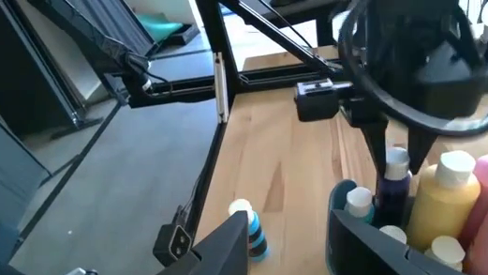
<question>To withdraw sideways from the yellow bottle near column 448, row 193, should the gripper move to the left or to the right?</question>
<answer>left</answer>
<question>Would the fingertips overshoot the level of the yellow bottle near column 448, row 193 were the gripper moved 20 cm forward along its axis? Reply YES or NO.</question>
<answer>YES</answer>
